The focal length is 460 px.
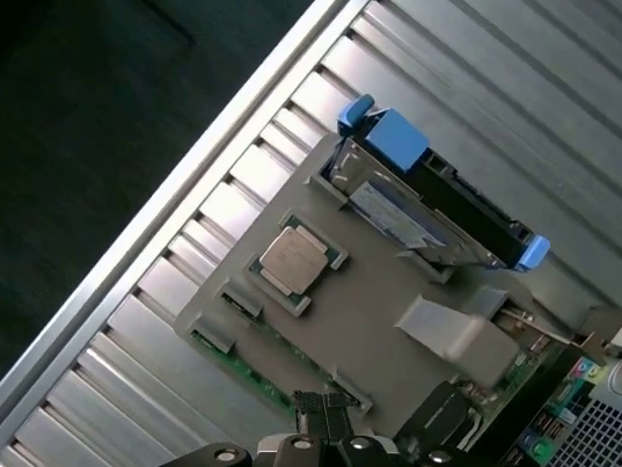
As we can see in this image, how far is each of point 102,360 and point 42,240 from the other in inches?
38.54

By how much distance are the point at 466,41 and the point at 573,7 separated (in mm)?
99

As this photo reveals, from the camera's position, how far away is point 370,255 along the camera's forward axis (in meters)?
0.369

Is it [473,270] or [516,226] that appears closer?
[516,226]

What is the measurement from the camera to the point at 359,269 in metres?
0.368

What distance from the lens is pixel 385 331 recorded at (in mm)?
368

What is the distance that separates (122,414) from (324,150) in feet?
0.894

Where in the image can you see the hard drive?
(393, 214)

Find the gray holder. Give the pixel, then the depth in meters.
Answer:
[393, 301], 0.369 meters

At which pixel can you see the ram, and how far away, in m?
(240,371), 0.340 m

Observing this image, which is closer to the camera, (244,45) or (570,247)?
(570,247)

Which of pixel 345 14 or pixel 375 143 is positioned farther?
pixel 345 14

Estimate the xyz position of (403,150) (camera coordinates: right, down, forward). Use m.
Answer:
(0.044, -0.040, 0.219)

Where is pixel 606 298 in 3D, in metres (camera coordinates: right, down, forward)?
(0.247, 0.054, 0.384)

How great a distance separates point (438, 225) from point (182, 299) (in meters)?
0.223

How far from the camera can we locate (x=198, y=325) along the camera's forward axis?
1.121 feet

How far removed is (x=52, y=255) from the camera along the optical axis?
117.9cm

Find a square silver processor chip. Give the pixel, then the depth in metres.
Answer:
(295, 261), 0.353 metres

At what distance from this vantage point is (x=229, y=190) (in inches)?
14.80

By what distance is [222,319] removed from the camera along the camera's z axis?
0.364 metres

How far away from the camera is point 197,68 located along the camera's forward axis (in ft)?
4.025
